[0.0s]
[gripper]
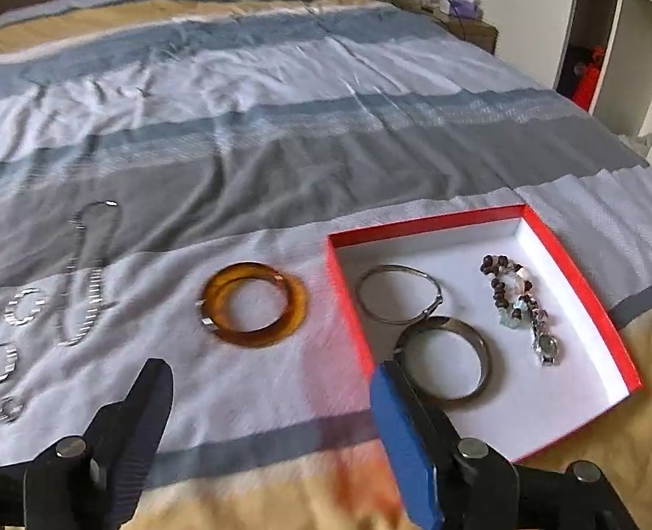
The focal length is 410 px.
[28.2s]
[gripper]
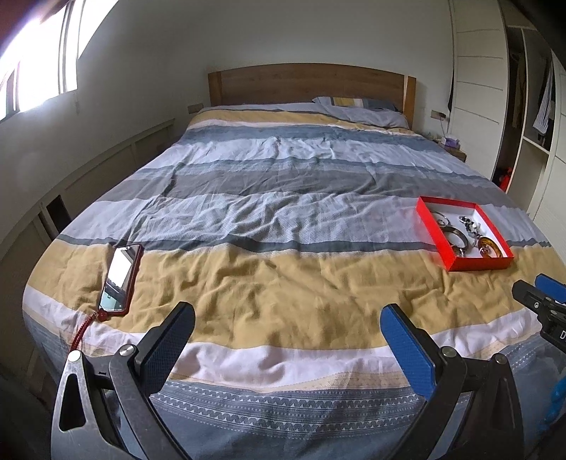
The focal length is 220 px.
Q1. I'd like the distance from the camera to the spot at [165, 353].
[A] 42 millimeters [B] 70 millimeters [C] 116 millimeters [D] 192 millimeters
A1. [B]

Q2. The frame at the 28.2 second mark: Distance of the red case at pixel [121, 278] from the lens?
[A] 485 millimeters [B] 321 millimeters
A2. [B]

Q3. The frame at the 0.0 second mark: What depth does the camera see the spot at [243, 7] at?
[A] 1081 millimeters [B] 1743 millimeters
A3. [A]

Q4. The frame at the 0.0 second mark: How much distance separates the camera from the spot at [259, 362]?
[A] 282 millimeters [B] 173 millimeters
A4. [A]

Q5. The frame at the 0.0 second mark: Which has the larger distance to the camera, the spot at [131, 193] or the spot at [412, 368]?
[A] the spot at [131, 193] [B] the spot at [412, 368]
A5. [A]

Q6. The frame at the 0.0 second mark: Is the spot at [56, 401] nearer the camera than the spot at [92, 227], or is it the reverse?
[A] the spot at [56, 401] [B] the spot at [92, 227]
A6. [A]

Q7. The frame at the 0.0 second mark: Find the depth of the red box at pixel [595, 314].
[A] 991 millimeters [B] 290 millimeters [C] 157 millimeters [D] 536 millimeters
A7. [B]

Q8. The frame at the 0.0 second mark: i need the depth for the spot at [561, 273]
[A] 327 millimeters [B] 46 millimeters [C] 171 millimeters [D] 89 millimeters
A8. [A]

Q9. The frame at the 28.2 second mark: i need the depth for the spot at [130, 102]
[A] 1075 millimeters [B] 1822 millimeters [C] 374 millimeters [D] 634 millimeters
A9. [A]

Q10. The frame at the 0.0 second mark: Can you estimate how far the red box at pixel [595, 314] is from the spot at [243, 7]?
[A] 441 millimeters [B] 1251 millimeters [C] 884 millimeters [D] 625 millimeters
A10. [B]

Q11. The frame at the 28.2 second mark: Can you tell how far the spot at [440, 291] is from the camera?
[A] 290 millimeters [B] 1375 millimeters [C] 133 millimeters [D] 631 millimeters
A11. [A]

